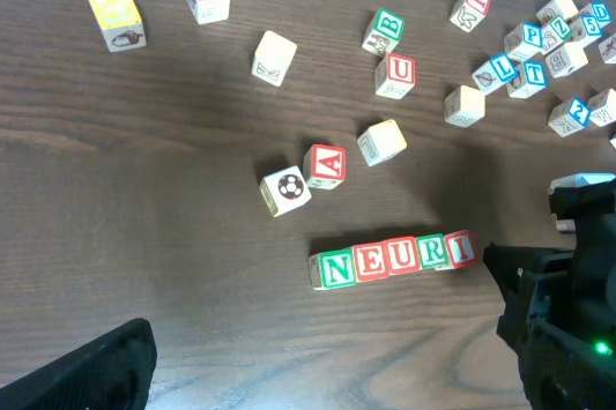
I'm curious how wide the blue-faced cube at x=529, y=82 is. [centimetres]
4 cm
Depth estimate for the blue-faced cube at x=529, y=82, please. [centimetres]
42 cm
